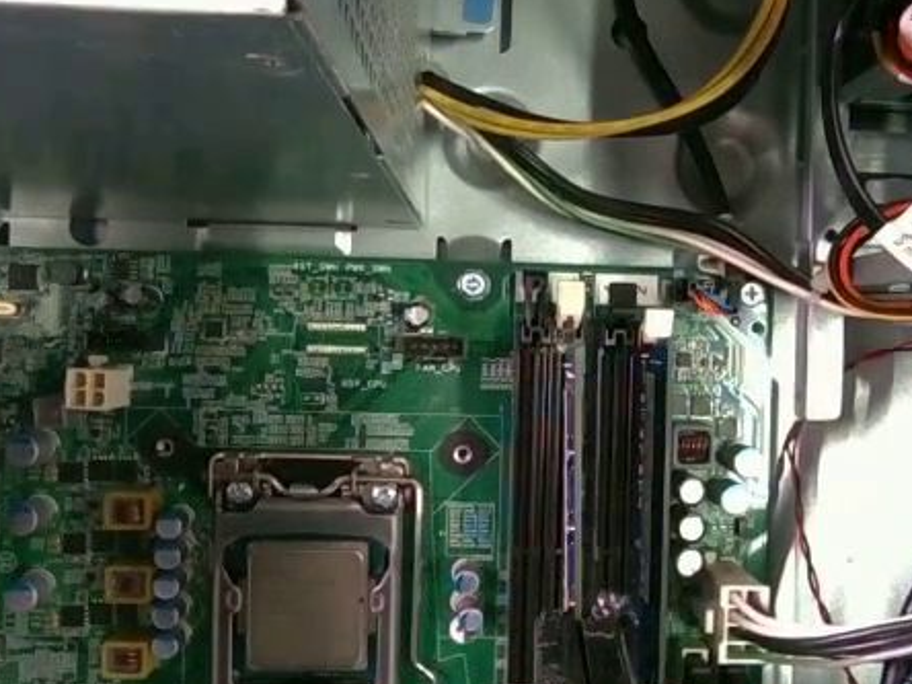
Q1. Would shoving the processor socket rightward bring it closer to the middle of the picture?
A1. Yes

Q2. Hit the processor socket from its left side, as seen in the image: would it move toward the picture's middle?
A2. Yes

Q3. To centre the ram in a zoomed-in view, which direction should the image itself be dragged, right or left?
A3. Left

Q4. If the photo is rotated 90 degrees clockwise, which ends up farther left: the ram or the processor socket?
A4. The processor socket

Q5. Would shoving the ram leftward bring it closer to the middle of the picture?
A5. Yes

